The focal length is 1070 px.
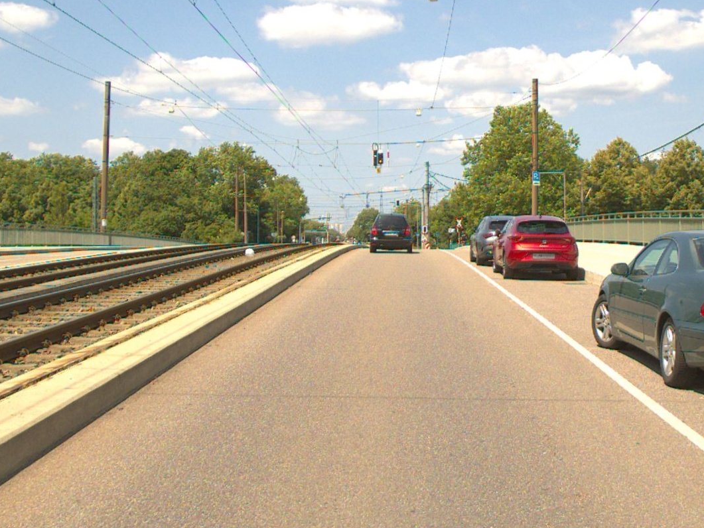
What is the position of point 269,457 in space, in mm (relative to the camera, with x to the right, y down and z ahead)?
(-518, 1161, 6869)

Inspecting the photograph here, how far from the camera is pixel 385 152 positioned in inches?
2997

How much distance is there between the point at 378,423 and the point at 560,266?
1758 centimetres

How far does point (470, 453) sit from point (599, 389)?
2.89 m

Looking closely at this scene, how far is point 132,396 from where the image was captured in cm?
890

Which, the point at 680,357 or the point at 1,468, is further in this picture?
the point at 680,357

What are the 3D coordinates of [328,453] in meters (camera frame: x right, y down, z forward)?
(-0.14, 1.14, 6.90)

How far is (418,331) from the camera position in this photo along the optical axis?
45.3 ft

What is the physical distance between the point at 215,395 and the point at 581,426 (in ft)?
10.1

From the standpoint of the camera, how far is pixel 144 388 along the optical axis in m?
9.28

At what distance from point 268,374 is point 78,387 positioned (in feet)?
8.03

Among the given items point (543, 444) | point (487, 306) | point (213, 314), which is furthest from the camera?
point (487, 306)

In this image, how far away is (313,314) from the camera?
16.0 m

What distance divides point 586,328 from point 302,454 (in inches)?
324

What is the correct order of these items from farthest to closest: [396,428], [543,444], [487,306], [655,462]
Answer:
[487,306] → [396,428] → [543,444] → [655,462]

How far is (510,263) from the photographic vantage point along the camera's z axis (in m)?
24.9

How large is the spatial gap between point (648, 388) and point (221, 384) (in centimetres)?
376

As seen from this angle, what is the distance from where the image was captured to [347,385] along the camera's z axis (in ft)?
31.0

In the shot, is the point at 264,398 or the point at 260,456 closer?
the point at 260,456

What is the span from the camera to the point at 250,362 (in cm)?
1081

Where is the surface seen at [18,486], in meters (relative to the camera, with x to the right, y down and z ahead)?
(-1.83, 1.17, 6.11)

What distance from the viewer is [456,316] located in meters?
15.8
